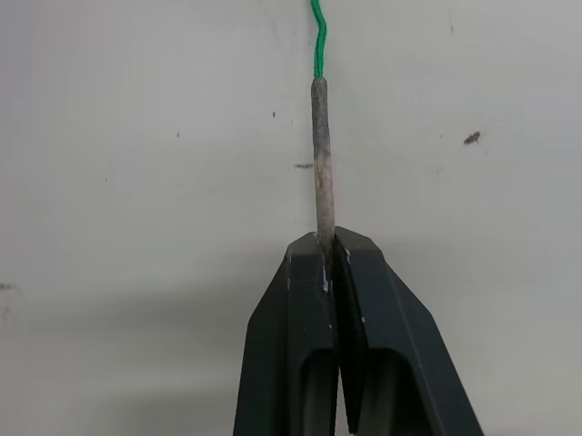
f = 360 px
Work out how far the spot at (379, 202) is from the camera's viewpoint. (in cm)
11.2 centimeters

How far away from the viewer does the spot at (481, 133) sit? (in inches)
4.9 inches

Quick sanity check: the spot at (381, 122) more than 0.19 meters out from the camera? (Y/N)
N

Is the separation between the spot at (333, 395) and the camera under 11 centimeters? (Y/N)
Y

